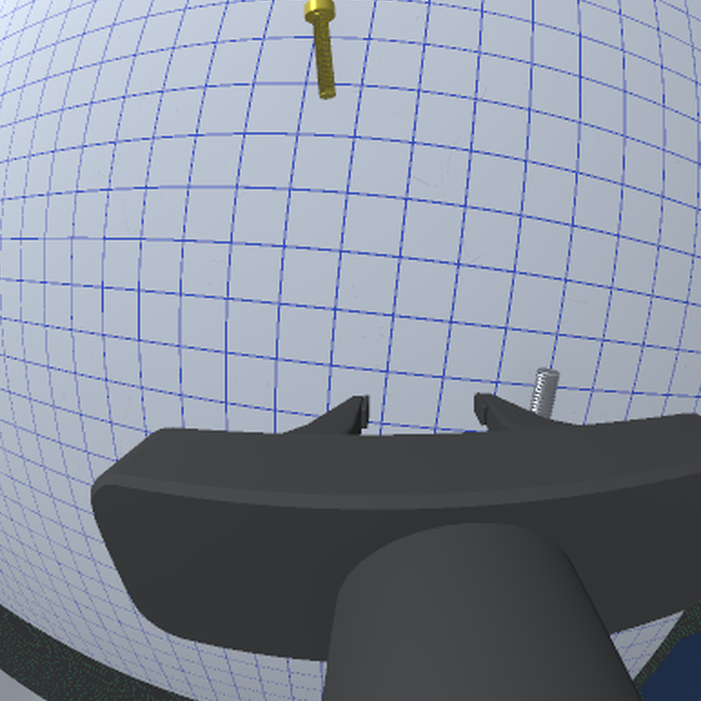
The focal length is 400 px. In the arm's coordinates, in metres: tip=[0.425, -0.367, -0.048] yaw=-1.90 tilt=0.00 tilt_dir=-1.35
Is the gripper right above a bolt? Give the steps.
Bolt: pixel (320, 19)
Where the gripper would land: (417, 377)
Error right in the image ≈ -0.043 m
Error up in the image ≈ 0.176 m
Image right, in the arm's axes = (cos(yaw), sin(yaw)) = (cos(-1.90), sin(-1.90)) = (-0.323, -0.946)
Image up, in the arm's axes = (-sin(yaw), cos(yaw)) = (0.946, -0.323)
Move = error right * image right + error up * image up = -0.043 * (-0.323, -0.946) + 0.176 * (0.946, -0.323) = (0.180, -0.016) m
New position = tip + move = (0.425, -0.367) + (0.180, -0.016) = (0.605, -0.383) m
Distance to move = sqrt(0.180^2 + (-0.016)^2) = 0.181 m
Lined up (within 0.02 m)? 0.181 >= 0.02, so no
